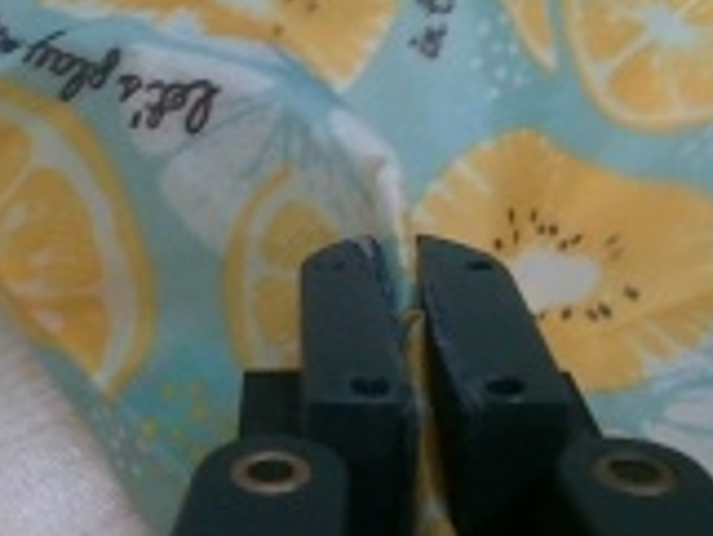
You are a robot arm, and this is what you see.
Relative to the camera, point 73,458 sits at a depth of 0.14 m.
The front-to-back separation from point 28,192 back to point 701,55 is 0.06 m.
The depth at the citrus-print garment at 688,68 is 0.18 m.
Comparing point 250,511 with point 143,343, the nearer to the camera is point 250,511.
The distance from the camera to point 453,445 comes out to 0.08 m.
Measured from the camera, point 59,148 is 0.13 m away.
